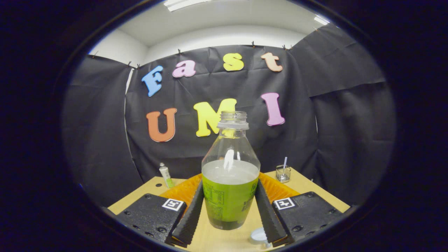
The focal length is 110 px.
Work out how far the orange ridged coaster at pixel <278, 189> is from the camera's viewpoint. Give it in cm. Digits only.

8.9

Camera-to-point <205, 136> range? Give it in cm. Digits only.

82.3

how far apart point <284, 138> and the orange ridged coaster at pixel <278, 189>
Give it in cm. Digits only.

82.3

